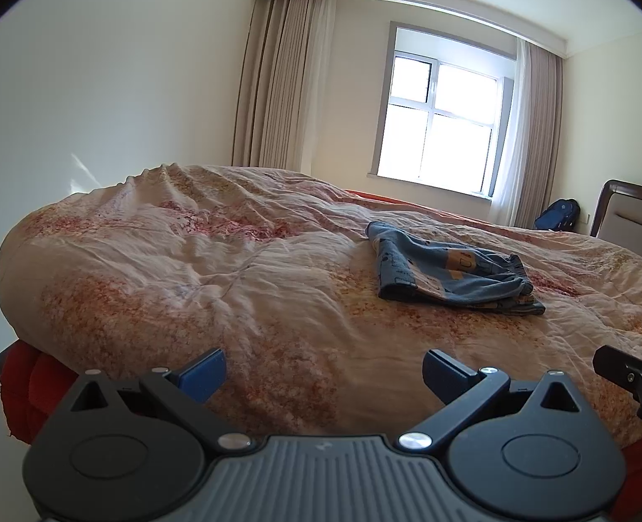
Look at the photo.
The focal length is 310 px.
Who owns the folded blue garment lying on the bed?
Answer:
Can't tell who owns it from a photo.
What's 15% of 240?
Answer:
15% of 240 is 36.
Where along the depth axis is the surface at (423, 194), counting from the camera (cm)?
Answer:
283.2cm.
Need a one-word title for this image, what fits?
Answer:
Bedroom
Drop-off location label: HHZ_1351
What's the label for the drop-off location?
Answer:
The drop-off location label is HHZ_1351.
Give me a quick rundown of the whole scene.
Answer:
A gripper is in the foreground facing a bed with a rumpled floral cover and a folded blue garment on top. Behind it is a bright window with beige curtains on both sides, and a dark blue bag sits near the right-hand curtain.
